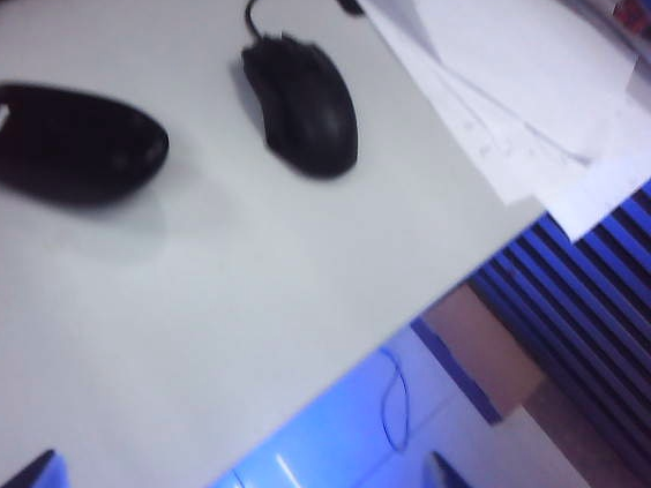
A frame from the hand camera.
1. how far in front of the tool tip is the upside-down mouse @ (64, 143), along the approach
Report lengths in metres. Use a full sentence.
Ignoring sideways offset, the upside-down mouse @ (64, 143) is ahead of the fingertips along the approach axis by 0.199 m.
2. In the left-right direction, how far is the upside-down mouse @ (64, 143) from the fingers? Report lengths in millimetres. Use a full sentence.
The TCP must translate sideways to align with the upside-down mouse @ (64, 143), by 110 mm to the left.
